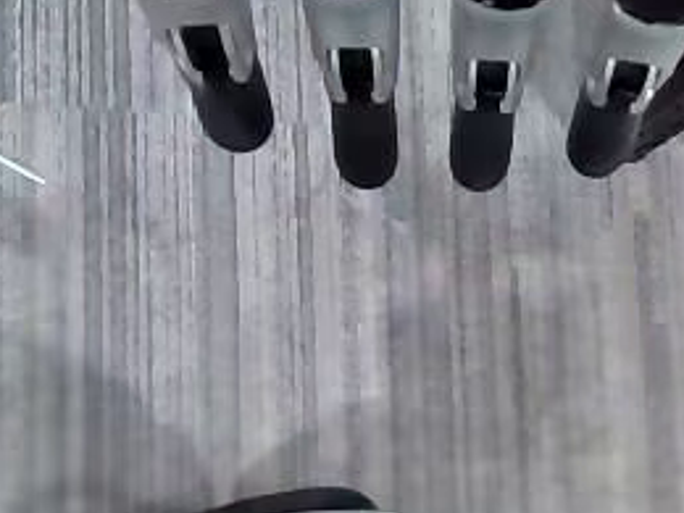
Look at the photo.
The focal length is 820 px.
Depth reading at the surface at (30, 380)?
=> Around 23 inches.
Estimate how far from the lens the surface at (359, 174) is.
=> Around 8 inches.
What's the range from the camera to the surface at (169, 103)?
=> Around 24 inches.
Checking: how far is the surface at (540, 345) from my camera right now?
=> Around 24 inches.
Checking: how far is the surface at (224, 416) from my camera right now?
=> Around 23 inches.
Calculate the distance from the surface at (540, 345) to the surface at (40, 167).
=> Around 15 inches.
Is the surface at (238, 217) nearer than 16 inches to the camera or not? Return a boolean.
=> False
